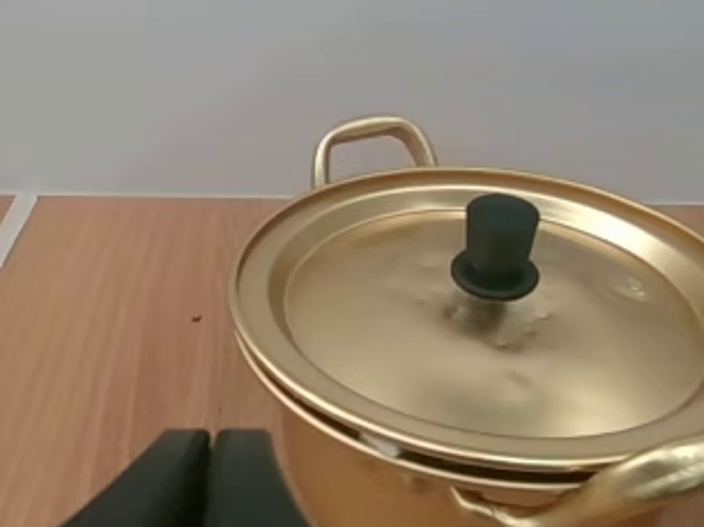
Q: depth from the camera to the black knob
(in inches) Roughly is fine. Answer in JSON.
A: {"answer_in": 11}
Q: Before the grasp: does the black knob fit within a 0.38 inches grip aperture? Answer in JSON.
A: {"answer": false}
